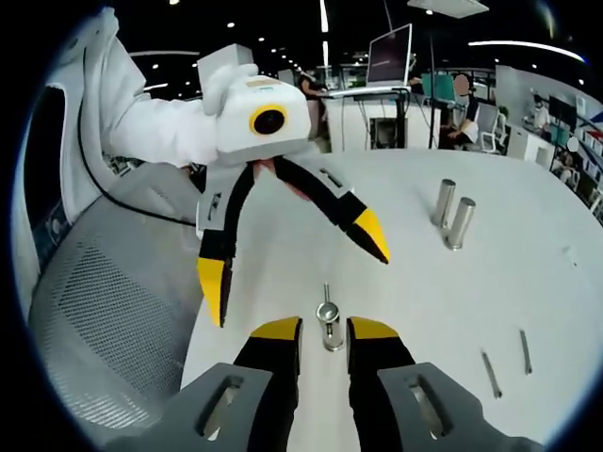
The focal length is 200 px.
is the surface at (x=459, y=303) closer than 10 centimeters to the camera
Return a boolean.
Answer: false
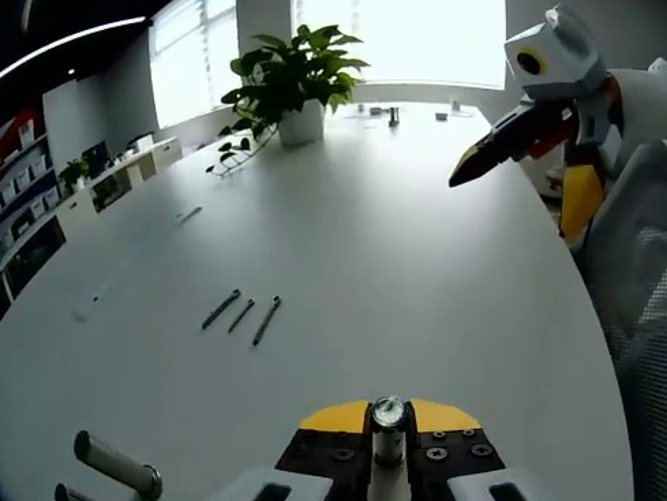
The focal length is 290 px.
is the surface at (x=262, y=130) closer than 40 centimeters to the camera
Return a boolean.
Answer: false
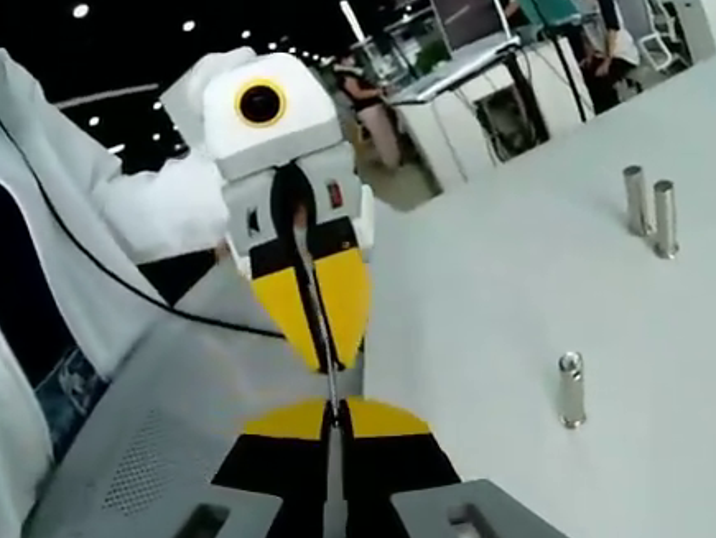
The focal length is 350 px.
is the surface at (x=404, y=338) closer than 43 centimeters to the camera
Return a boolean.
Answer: true
